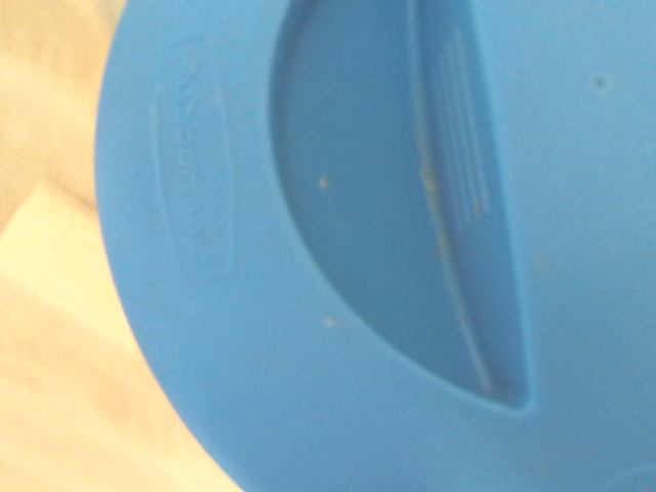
Distance between the surface at column 131, row 393 and the surface at column 80, row 199 please
In cm, please.
Answer:
About 11.9cm
Distance of the surface at column 85, row 34 relative to the surface at column 71, row 159? In cm, please.
Answer:
About 6.9cm
Looking at this photo, what's the depth of the surface at column 48, row 462? In cm, please.
Answer:
About 37.0cm
what is distance of the surface at column 131, row 393 to the camera
In cm, please.
Answer:
About 37.5cm
